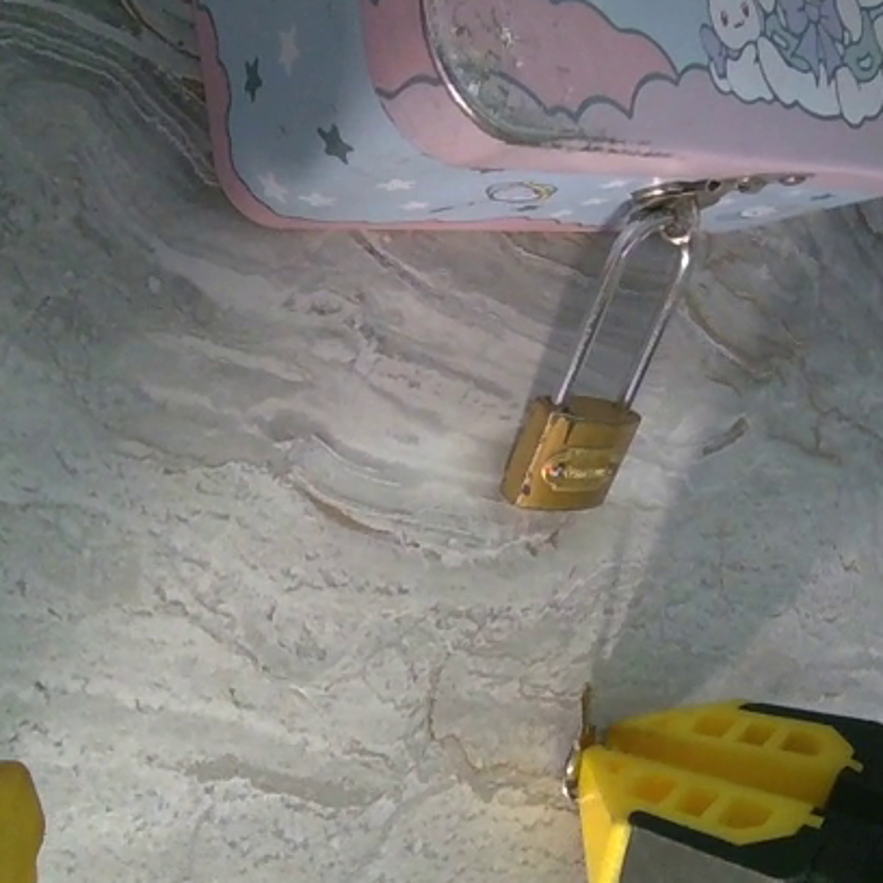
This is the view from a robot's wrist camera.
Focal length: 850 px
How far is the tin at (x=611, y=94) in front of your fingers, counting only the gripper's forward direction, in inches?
2.5 inches
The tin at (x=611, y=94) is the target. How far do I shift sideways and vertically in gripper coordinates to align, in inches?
0.8 inches right, 2.8 inches up
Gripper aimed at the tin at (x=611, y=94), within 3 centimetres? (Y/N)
N
